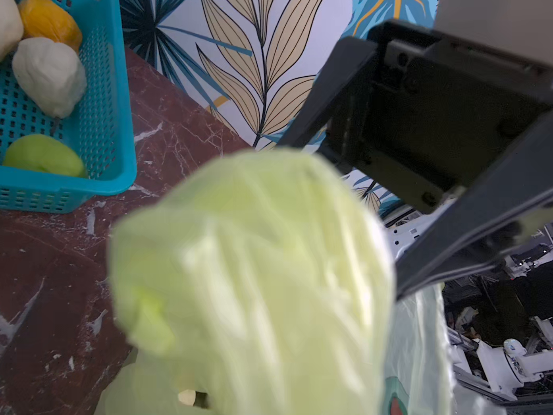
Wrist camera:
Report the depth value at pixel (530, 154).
Its depth is about 84 millimeters.
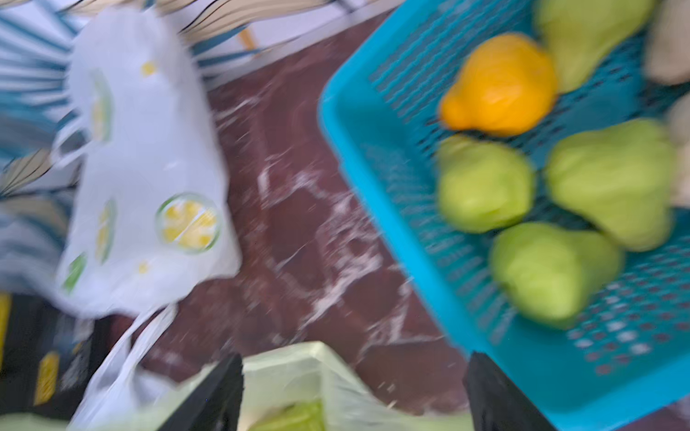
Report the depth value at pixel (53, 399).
Its depth is about 459 millimeters.
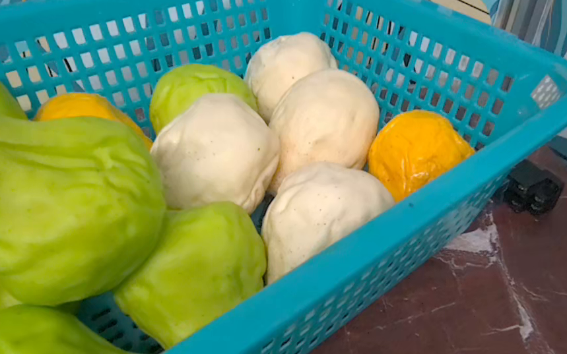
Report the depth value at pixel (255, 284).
Its depth is about 212 millimeters.
